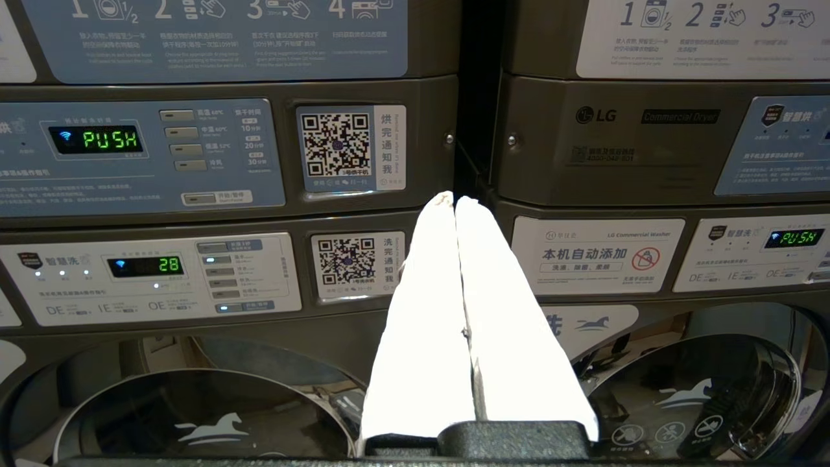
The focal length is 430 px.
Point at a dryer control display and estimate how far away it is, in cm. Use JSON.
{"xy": [165, 279], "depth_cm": 45.5}
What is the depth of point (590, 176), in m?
0.438
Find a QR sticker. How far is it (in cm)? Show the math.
Location: (335, 131)
Edge pixels: (304, 145), (370, 143)
Apparent span = √((370 − 304)² + (145 − 143)²) = 66 px
True span ≈ 6.3 cm
Depth = focal length × true span ÷ apparent span = 430 × 6.3 ÷ 66 = 41.0 cm
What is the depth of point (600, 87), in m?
0.392
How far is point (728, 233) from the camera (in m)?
0.488
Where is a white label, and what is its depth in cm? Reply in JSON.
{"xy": [583, 257], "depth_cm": 49.3}
